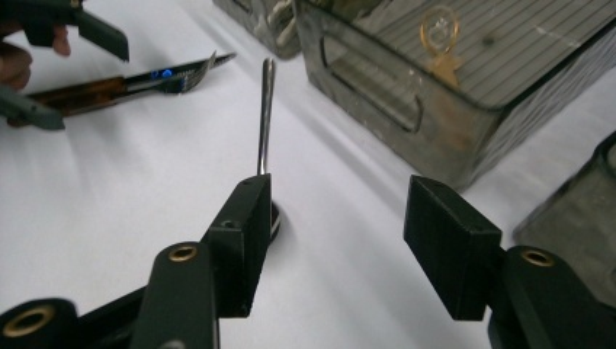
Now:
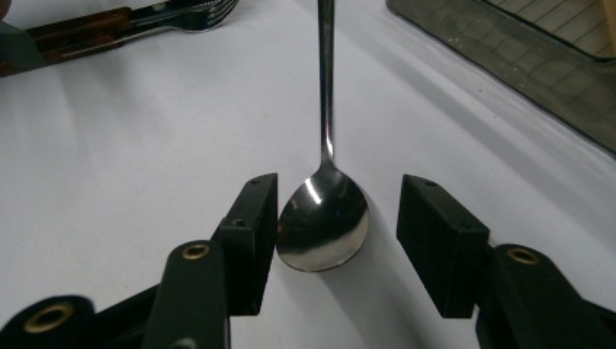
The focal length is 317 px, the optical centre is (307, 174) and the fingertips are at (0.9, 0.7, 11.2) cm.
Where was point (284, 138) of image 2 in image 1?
[233, 175]
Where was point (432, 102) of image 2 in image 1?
[332, 150]
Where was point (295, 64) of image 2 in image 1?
[244, 122]
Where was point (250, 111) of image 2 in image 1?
[211, 156]
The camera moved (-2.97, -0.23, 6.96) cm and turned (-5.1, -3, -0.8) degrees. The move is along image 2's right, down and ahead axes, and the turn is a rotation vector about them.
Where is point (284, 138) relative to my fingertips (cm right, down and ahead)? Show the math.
In image 1: (233, 175)
Lens distortion: small
With the camera's turn undone = (233, 175) rotated by (5.1, 3, 0.8) degrees = (250, 146)
Shift in x = 250 - 284 = -34 px
Pixels from centre = 250 - 307 = -57 px
Depth = (focal length * move right - pixels from centre * move ahead) / shift = (317 * (-2.97) - (-57) * 6.96) / (-34) = (-941.49 - (-396.72)) / (-34) = -544.77 / (-34) = 16.0 cm
Right of the camera = (x - centre x) * depth / focal length = (284 - 307) * 16.0 / 317 = -1.2 cm
Down from the camera = (y - centre y) * depth / focal length = (138 - 174) * 16.0 / 317 = -1.8 cm
Offset = (right, down, depth) - fingertips = (-1.2, -1.8, 16.0) - (0.9, 0.7, 11.2) = (-2.1, -2.5, 4.8) cm
Would closing now pinch that exact spot? no
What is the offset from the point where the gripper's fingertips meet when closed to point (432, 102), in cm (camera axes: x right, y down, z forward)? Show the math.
In image 1: (332, 150)
Lens distortion: small
With the camera's turn undone = (332, 150) rotated by (5.1, 3, 0.8) degrees = (350, 122)
Shift in x = 350 - 432 = -82 px
Pixels from centre = 350 - 307 = 43 px
Depth = (focal length * move right - pixels from centre * move ahead) / shift = (317 * (-2.97) - 43 * 6.96) / (-82) = (-941.49 - 299.28) / (-82) = -1240.77 / (-82) = 15.1 cm
Right of the camera = (x - centre x) * depth / focal length = (432 - 307) * 15.1 / 317 = 6.0 cm
Down from the camera = (y - centre y) * depth / focal length = (102 - 174) * 15.1 / 317 = -3.4 cm
Offset = (right, down, depth) - fingertips = (6.0, -3.4, 15.1) - (0.9, 0.7, 11.2) = (5.1, -4.1, 3.9) cm
Would closing now pinch that exact spot? no
